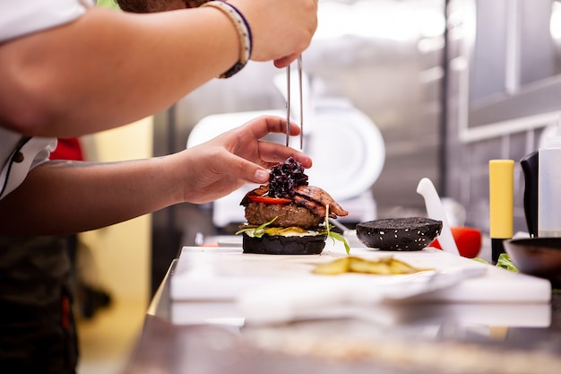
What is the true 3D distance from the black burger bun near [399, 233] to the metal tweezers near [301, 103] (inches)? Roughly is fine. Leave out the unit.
8
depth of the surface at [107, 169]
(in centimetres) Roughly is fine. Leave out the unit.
133
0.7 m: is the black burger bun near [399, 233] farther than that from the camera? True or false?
True
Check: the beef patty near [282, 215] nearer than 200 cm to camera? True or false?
True
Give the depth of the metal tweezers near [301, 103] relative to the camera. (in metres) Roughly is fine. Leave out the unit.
1.32
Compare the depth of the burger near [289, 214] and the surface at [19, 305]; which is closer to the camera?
burger near [289, 214]
